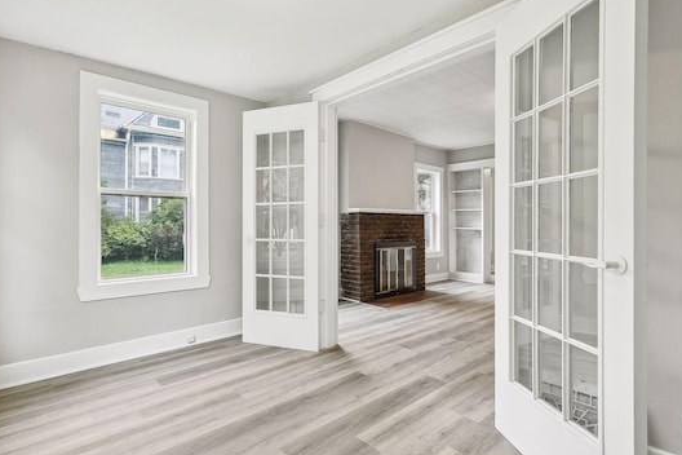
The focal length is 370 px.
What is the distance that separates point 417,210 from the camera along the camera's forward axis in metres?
6.87

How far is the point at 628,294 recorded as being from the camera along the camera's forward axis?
1261 millimetres

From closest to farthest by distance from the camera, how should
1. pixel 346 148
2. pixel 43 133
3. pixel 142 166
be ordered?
1. pixel 43 133
2. pixel 142 166
3. pixel 346 148

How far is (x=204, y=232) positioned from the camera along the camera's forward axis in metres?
3.45

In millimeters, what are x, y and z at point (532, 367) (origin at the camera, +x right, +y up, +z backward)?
(885, -652, -1766)

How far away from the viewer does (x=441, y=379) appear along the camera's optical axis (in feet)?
8.96

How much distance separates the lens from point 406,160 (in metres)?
6.42

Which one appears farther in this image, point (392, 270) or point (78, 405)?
point (392, 270)

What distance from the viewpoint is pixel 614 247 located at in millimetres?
1316

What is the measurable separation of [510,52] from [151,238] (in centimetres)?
309

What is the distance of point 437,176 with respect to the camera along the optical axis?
754 cm

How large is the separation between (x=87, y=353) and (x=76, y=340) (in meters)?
0.13

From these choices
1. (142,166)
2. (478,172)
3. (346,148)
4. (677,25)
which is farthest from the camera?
(478,172)

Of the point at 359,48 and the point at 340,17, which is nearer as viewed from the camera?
the point at 340,17

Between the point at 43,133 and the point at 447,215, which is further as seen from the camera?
the point at 447,215

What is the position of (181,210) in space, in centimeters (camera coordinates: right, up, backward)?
(-154, 17, -341)

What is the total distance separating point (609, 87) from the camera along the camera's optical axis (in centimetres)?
133

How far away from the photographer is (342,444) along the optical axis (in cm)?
189

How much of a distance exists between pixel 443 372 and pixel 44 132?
350 cm

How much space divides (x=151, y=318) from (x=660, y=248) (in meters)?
3.45

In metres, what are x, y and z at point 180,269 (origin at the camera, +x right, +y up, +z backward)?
(-1.56, -0.40, -3.43)

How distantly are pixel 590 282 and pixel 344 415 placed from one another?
1.48 meters

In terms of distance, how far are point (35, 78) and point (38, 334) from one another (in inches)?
73.8
